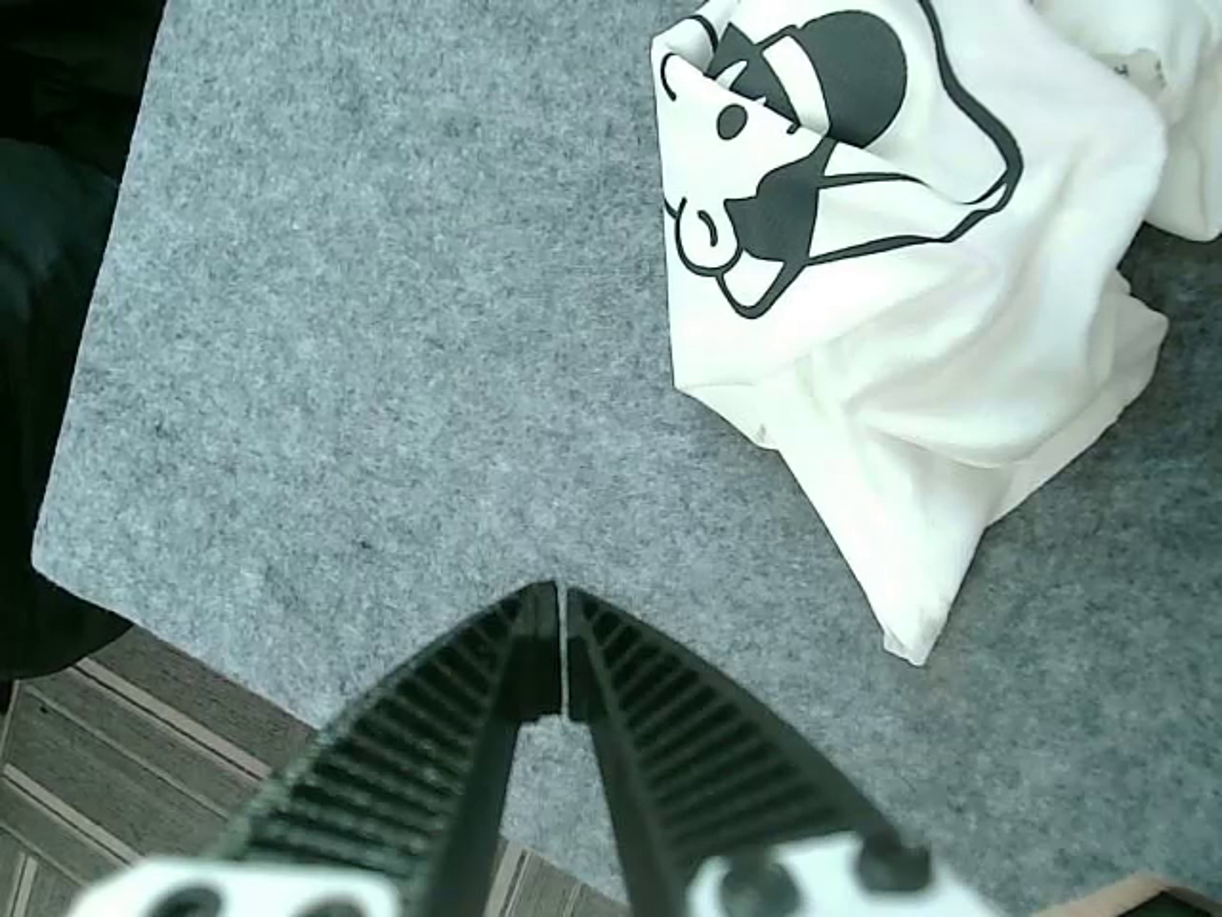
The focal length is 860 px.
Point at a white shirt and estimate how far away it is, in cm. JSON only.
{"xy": [898, 287], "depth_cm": 21.7}
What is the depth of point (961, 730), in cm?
26.3
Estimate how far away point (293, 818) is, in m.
0.09
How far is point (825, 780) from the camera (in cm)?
9.2
